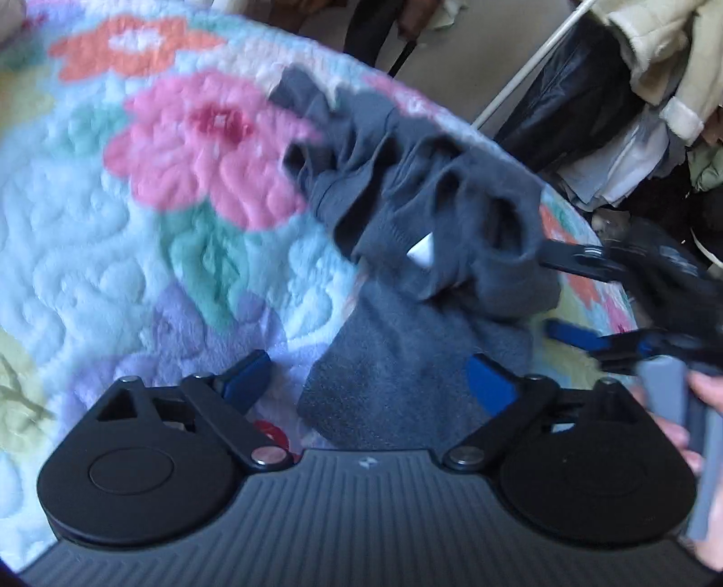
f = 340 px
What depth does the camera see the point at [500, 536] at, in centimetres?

Approximately 3.8 cm.

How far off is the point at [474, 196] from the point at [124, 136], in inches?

~7.8 in

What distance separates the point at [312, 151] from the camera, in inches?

Around 7.7 in.

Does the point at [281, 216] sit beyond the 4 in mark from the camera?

Yes.

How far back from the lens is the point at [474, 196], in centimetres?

Roughly 14.0 cm from the viewpoint.

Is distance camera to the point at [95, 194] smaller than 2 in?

No.

